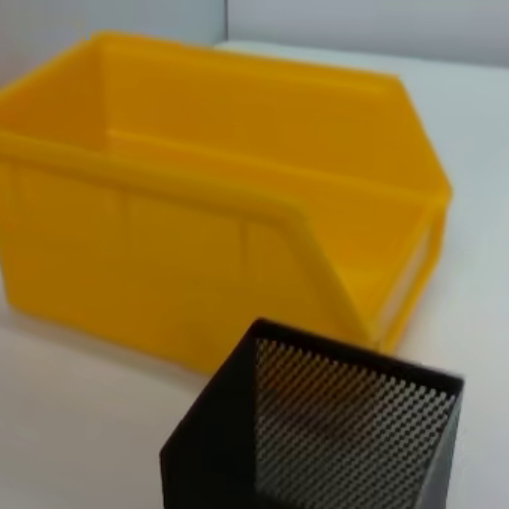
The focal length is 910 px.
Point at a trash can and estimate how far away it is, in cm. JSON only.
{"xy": [197, 230], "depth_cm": 40.9}
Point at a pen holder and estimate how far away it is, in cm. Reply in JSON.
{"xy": [322, 454], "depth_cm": 33.5}
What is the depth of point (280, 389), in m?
0.329
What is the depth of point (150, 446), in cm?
42.3
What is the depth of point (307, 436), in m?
0.334
